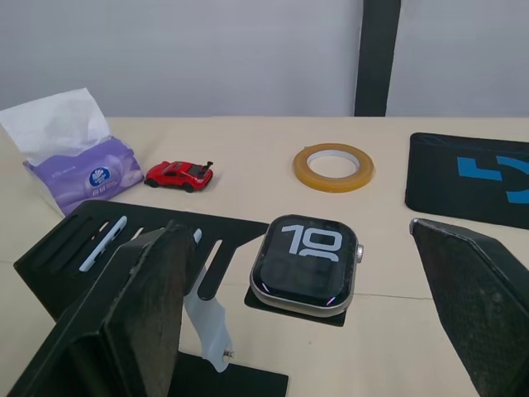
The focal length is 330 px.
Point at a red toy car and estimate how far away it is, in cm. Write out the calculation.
Position in the image: (178, 175)
Endpoints: (146, 175), (212, 177)
Apparent span = sqrt((212 - 146)**2 + (177 - 175)**2) = 66 px
Actual span ~ 9.8 cm
Distance from the camera = focal length * actual span / apparent span = 330 * 9.8 / 66 = 49.0 cm
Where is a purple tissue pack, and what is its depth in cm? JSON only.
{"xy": [79, 165], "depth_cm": 42.1}
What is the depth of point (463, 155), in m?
0.475
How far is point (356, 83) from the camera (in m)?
0.713
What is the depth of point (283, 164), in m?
0.496
